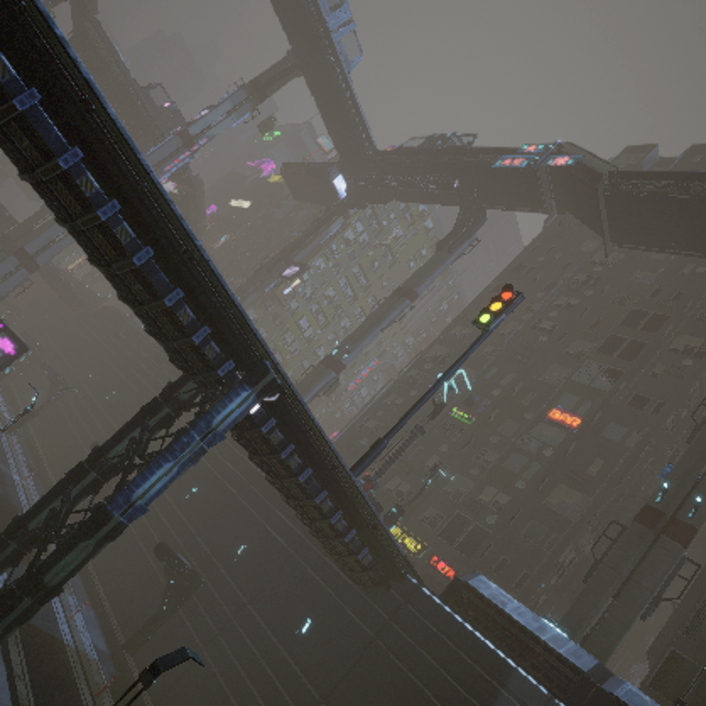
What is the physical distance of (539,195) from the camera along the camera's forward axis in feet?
145

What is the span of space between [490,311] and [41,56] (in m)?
17.0

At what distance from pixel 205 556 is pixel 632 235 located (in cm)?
3303

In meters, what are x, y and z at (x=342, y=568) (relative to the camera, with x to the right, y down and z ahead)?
(-0.62, 9.63, 24.38)

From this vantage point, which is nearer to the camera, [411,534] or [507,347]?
[411,534]

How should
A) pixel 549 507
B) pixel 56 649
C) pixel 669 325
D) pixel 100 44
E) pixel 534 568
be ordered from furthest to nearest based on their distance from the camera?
pixel 100 44 → pixel 669 325 → pixel 549 507 → pixel 534 568 → pixel 56 649

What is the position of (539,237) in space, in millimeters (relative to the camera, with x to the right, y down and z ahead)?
(17471, -11124, 54565)

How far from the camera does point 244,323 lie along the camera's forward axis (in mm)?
15131

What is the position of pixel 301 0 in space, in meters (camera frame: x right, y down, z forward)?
(-4.64, -30.39, 46.22)

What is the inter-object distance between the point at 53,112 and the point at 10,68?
108 cm

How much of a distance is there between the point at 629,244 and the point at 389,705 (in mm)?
31455

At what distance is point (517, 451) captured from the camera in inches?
1506

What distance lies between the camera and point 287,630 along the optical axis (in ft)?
79.3

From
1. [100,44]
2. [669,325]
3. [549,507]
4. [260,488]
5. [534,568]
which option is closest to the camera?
[260,488]

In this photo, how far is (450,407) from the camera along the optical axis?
142 feet

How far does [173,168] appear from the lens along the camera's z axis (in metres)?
48.2

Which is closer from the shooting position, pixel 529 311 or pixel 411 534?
pixel 411 534

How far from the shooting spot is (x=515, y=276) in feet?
170

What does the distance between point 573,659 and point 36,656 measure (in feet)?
62.5

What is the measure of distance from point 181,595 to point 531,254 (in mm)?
42441

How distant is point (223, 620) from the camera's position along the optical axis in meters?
25.4

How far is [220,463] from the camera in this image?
3343 centimetres

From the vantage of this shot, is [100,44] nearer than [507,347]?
No
